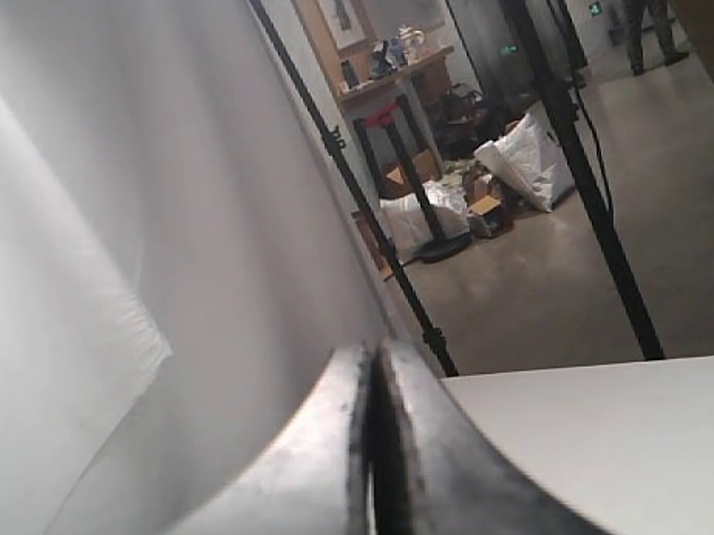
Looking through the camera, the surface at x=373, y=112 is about 353 cm away.
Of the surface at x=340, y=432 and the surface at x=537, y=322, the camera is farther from the surface at x=537, y=322.
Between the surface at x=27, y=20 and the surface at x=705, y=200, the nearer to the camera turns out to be the surface at x=27, y=20.
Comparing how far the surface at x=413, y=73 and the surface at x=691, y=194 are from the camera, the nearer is the surface at x=691, y=194.
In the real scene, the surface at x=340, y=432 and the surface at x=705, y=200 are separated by 307 cm, point to point.
